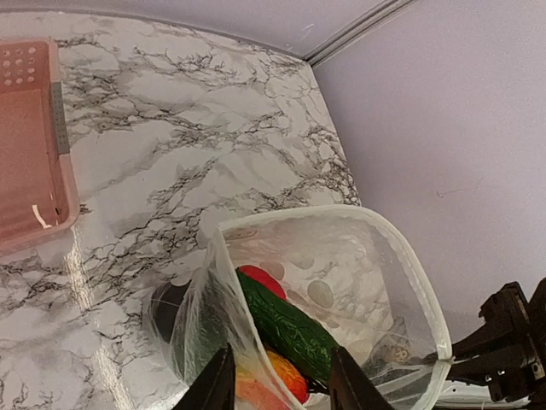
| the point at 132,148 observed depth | 32.8 cm. |
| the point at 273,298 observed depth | 22.2 cm. |
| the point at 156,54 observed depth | 38.3 cm. |
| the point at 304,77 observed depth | 65.2 cm. |
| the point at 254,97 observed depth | 50.7 cm. |
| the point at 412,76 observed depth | 55.5 cm. |
